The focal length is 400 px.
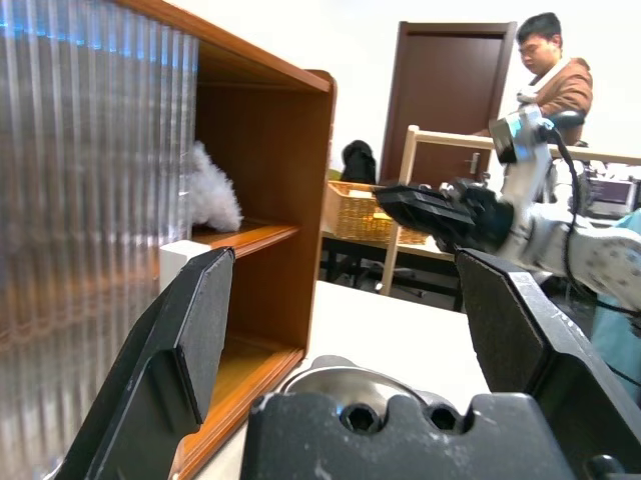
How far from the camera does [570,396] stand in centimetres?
6.9

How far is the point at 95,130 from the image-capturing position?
0.593 feet

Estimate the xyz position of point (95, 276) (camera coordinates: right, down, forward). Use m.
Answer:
(-0.112, 0.017, 0.197)

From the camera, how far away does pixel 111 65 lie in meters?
0.182

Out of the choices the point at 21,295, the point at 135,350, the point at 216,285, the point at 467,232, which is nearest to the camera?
the point at 135,350

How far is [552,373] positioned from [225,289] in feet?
0.242

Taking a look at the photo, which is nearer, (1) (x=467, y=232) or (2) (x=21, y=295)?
(2) (x=21, y=295)

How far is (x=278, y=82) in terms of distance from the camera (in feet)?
1.232

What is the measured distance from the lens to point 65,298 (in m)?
0.186

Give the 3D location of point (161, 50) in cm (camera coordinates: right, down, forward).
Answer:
(-8.4, -10.2, 20.9)

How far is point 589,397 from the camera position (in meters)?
0.065

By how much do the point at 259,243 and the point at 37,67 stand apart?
211 mm

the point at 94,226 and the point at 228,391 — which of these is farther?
the point at 228,391

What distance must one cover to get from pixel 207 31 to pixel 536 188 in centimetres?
29.2

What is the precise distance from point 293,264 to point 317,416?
16.06 inches

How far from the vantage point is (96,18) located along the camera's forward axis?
17.2 centimetres

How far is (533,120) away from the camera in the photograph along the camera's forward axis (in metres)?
0.335
